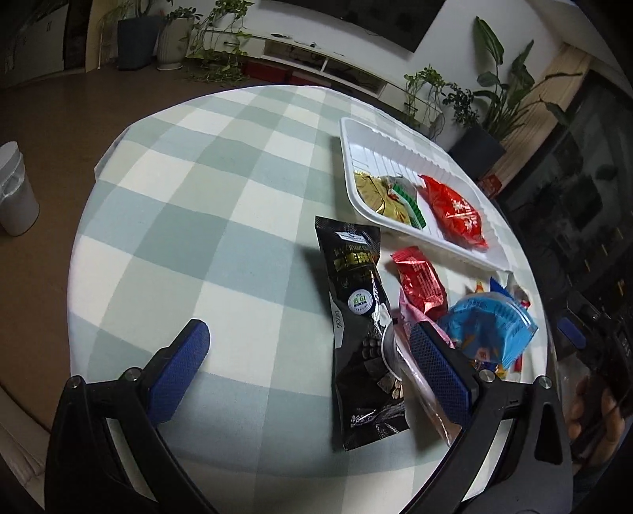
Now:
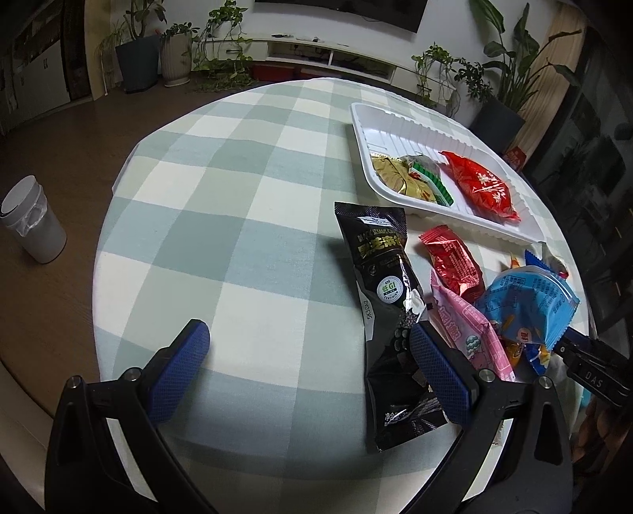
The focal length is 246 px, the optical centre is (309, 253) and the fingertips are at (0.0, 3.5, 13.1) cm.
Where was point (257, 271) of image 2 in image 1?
[236, 273]
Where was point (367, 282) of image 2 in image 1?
[339, 293]
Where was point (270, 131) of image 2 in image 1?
[260, 134]
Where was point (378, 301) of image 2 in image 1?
[348, 312]
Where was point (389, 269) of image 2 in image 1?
[361, 283]
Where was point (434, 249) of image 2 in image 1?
[404, 268]
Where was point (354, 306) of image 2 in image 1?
[325, 314]
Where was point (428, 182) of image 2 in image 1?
[405, 205]
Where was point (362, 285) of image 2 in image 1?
[335, 296]
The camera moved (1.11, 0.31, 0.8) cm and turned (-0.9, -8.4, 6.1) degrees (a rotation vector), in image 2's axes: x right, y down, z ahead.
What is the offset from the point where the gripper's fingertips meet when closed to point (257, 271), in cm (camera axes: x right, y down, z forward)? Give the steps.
In image 1: (236, 273)
Lens distortion: small
With the camera's turn undone = (236, 273) rotated by (0.9, 8.4, -6.1) degrees = (276, 274)
Parallax in x = 276 - 257 = 19 px
Pixels from centre = 276 - 309 = -33 px
Depth = (focal length × move right - pixels from centre × move ahead) / parallax = (246 × 1.11 - (-33) × 0.8) / 19 = (273.06 - (-26.4)) / 19 = 299.46 / 19 = 15.8 cm
Right of the camera = (x - centre x) × depth / focal length = (257 - 309) × 15.8 / 246 = -3.3 cm
Down from the camera = (y - centre y) × depth / focal length = (271 - 253) × 15.8 / 246 = 1.2 cm
From the fingertips = (right, down, depth) - fingertips = (-3.3, 1.2, 15.8) - (0.0, 3.5, 13.1) = (-3.3, -2.3, 2.7) cm
Would closing now pinch that exact spot? no
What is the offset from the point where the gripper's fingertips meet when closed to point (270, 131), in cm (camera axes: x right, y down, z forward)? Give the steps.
In image 1: (260, 134)
Lens distortion: too large to triangulate
Estimated depth ≈ 26.8 cm
Right of the camera ≈ -4.6 cm
Down from the camera ≈ -14.8 cm
From the fingertips = (right, down, depth) - fingertips = (-4.6, -14.8, 26.8) - (0.0, 3.5, 13.1) = (-4.6, -18.3, 13.7) cm
Would closing now pinch that exact spot? no
